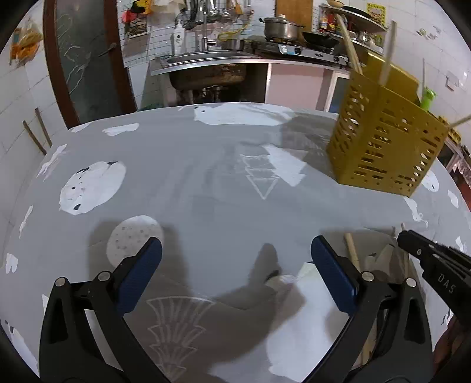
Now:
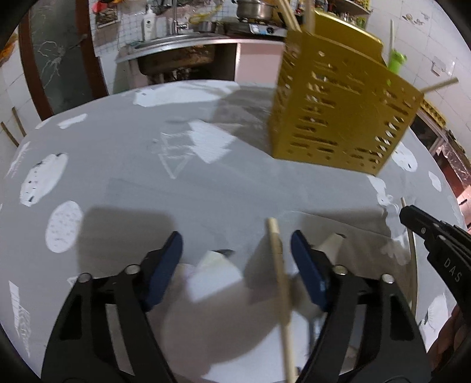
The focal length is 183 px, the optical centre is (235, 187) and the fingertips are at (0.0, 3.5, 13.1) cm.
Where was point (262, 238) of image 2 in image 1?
[342, 250]
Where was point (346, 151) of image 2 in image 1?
[392, 178]
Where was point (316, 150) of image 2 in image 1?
[371, 177]
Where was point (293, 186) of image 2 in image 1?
[357, 207]
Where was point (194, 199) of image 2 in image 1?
[287, 218]
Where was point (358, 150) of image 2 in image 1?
[399, 177]
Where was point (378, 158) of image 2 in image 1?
[412, 182]
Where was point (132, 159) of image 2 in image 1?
[215, 177]
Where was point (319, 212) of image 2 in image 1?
[377, 228]
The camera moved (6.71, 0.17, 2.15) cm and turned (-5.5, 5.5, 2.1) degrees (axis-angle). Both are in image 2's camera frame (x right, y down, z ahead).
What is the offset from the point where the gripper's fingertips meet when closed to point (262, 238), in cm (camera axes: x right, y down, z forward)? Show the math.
In image 1: (342, 250)
Lens distortion: too large to triangulate
Depth ≈ 13.5 cm
Right of the camera = (x - centre x) · depth / focal length = (262 - 235) · 13.5 / 183 = 2.0 cm
Down from the camera = (y - centre y) · depth / focal length = (238 - 187) · 13.5 / 183 = 3.8 cm
From the fingertips = (right, down, depth) - fingertips = (2.0, 3.8, 13.5) - (0.0, 3.5, 13.1) = (2.0, 0.3, 0.4) cm
If I closed now, would that point be between the fingertips? maybe
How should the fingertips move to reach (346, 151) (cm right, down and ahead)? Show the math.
In image 1: (392, 178)
Lens distortion: too large to triangulate
Depth ≈ 16.9 cm
Right of the camera ≈ 12.1 cm
Down from the camera ≈ -3.9 cm
From the fingertips = (right, down, depth) - fingertips = (12.1, -3.9, 16.9) - (0.0, 3.5, 13.1) = (12.1, -7.4, 3.8) cm
If I closed now, would that point be between the fingertips? no
